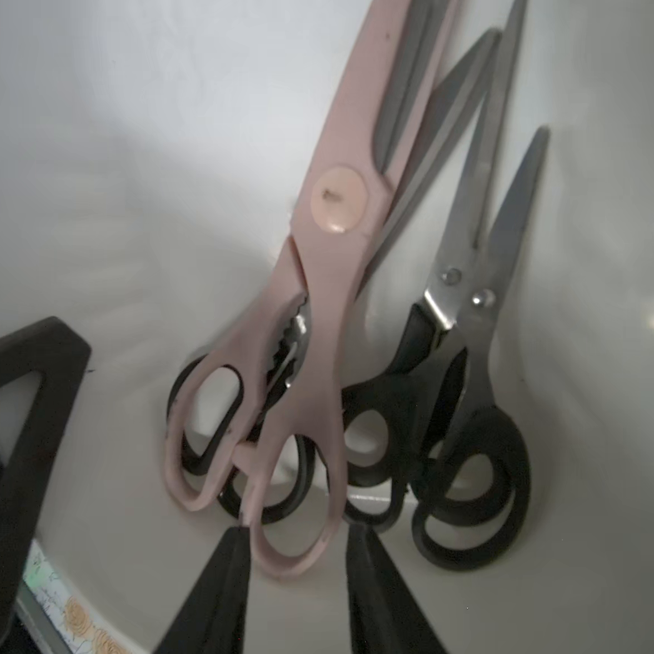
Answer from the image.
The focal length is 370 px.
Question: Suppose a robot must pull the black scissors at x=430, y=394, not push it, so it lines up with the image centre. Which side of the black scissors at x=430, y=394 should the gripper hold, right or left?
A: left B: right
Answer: A

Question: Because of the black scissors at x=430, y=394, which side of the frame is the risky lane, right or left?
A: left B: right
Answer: B

